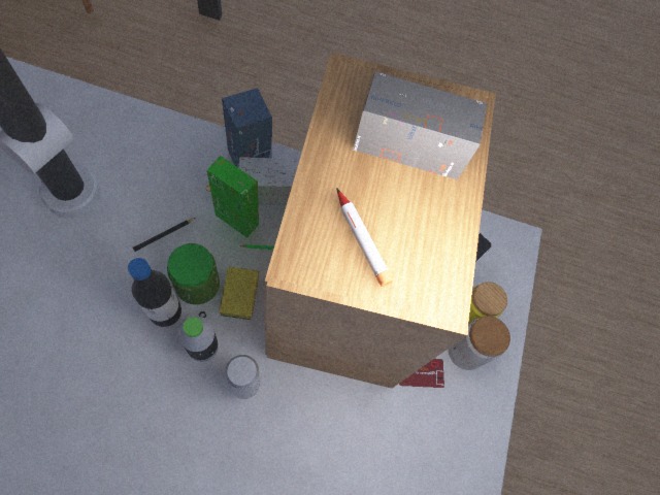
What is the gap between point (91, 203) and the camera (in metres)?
1.053

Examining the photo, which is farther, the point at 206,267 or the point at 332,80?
the point at 206,267

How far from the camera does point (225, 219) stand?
107.3 cm

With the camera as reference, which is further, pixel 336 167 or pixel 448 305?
pixel 336 167

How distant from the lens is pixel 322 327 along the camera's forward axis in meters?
0.726

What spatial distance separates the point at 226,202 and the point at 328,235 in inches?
15.70

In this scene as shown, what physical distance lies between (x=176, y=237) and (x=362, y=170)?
0.514 m

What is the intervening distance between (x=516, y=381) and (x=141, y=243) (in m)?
0.764

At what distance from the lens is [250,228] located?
1.059m

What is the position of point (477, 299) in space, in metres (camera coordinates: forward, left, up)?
(0.961, -0.263, -0.093)

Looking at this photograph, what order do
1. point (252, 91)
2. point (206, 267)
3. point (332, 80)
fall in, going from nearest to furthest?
point (332, 80) < point (206, 267) < point (252, 91)

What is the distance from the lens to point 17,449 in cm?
89.2

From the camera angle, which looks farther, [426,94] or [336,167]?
[336,167]

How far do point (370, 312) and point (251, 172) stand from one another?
1.698 feet

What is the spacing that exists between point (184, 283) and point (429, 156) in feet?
1.565

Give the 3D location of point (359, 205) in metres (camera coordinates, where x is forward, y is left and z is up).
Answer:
(0.673, -0.037, 0.052)

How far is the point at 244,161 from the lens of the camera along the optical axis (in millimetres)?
1057

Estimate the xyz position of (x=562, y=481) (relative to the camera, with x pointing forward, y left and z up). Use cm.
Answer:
(164.3, -70.7, -71.0)

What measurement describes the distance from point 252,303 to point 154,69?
1.432 meters

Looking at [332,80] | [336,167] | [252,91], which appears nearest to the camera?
[336,167]

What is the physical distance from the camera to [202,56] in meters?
2.124

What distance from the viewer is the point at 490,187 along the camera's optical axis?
6.658ft

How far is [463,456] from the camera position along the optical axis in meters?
0.963
